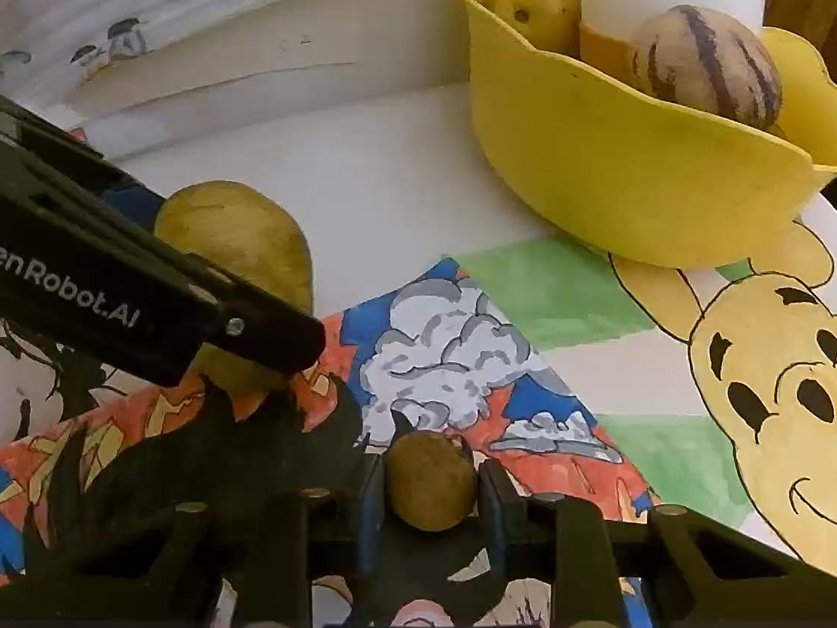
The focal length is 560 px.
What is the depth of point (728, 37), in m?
0.131
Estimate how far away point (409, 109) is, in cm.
29.4
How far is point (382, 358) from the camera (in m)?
0.193
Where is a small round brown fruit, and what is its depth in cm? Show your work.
Pixel: (431, 481)
Edges: (430, 433), (430, 532)
Size in pixels = 532 − 433 = 99 px
Physical size ≈ 2.8 cm
Depth = focal length × physical size ÷ size in pixels = 560 × 2.8 ÷ 99 = 15.8 cm
